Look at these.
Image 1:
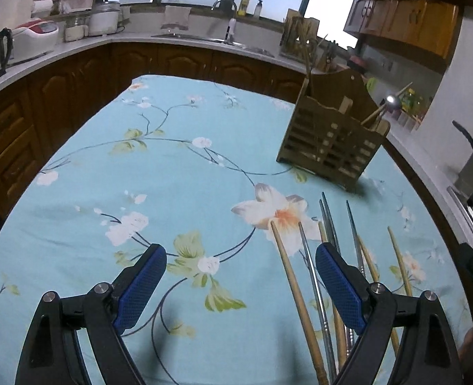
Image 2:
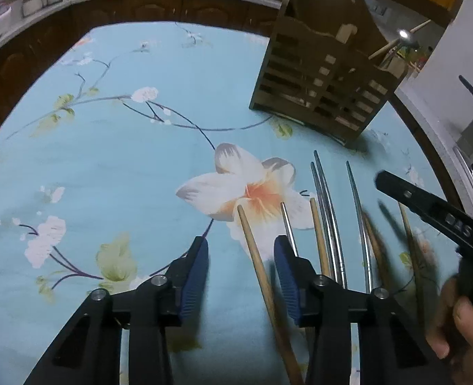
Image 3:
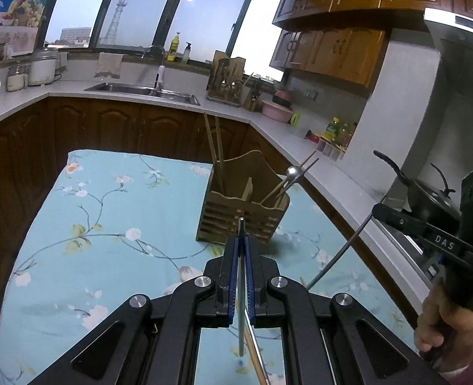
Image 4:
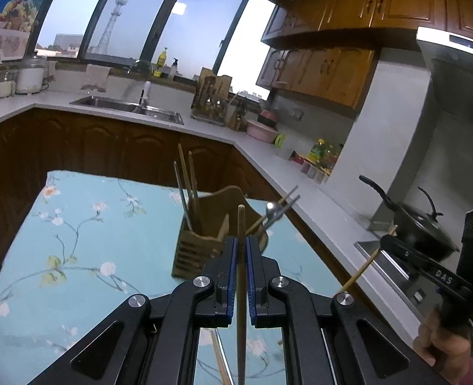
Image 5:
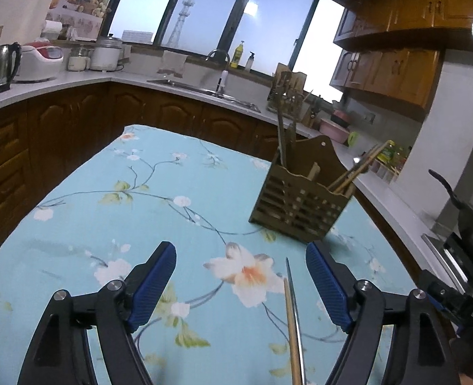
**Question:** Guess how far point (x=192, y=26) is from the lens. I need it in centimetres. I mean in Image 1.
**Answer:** I'd say 130.0 centimeters.

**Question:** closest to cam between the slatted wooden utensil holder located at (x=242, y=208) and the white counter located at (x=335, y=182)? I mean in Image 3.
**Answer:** The closer one is the slatted wooden utensil holder.

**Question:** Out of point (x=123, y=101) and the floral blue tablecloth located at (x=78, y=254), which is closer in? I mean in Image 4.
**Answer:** The floral blue tablecloth located at (x=78, y=254) sits closer.

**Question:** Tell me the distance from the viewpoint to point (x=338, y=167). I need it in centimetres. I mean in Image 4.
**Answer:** That's 98.2 centimeters.

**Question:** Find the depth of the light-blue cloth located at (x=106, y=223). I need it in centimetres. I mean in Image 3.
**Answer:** Close to 35.1 centimeters.

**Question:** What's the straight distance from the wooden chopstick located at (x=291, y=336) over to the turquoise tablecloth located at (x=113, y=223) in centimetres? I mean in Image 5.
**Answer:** Straight line: 27.5 centimeters.

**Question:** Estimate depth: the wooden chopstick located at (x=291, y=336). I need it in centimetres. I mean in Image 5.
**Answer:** Estimated at 20.1 centimeters.

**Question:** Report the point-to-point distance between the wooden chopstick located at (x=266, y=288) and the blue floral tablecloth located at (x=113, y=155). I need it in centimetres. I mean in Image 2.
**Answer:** They're about 16.0 centimeters apart.

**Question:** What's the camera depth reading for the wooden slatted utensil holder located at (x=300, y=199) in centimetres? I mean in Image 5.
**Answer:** The depth is 33.6 centimeters.

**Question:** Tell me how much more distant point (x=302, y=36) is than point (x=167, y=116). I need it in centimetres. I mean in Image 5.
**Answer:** That's about 29.2 centimeters.

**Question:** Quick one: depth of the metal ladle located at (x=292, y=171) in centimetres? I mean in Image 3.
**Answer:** Roughly 38.7 centimeters.

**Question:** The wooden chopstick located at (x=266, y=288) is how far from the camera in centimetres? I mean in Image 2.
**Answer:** I'd estimate 13.2 centimeters.

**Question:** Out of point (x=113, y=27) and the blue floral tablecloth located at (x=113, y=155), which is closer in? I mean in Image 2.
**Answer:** The blue floral tablecloth located at (x=113, y=155) is closer to the camera.

